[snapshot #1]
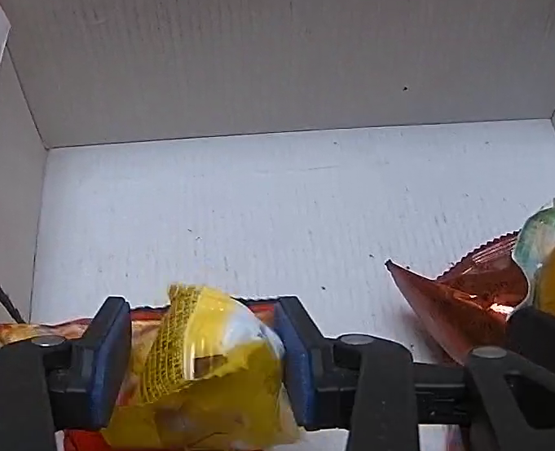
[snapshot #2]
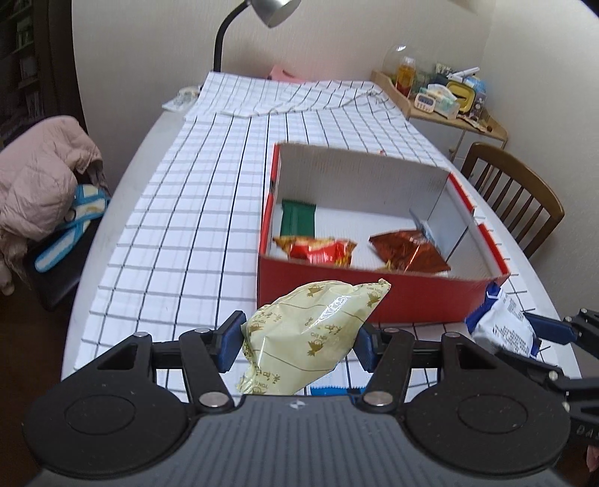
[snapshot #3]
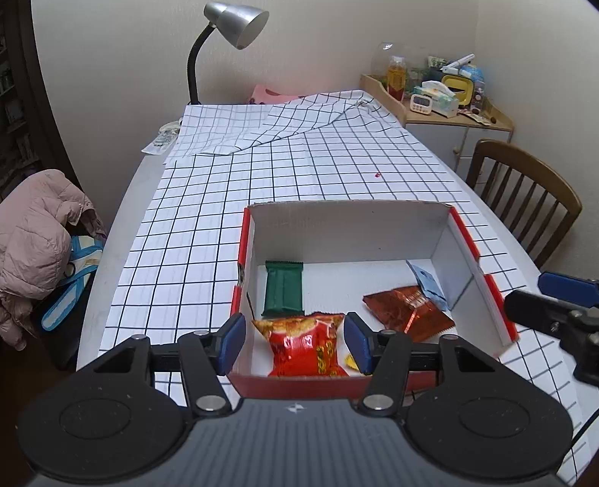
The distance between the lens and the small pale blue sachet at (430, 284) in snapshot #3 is 33.9 cm.
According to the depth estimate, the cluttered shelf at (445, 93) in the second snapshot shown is 87.5 cm from the camera.
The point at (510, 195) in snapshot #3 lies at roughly 82.9 cm from the camera.
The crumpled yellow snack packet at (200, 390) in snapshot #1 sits 12.8 cm from the camera.
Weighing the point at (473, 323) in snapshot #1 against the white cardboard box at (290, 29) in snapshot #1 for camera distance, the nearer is the point at (473, 323) in snapshot #1.
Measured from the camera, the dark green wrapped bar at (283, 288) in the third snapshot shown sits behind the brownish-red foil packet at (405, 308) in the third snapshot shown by 7.8 cm.
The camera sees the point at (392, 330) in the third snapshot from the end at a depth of 25.3 cm.
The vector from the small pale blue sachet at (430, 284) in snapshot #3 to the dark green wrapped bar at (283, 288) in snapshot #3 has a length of 19.5 cm.
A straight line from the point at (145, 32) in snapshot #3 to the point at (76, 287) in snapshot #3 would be 91.4 cm long.
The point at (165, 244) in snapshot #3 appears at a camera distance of 45.8 cm.
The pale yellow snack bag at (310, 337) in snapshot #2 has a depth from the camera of 11.3 cm.
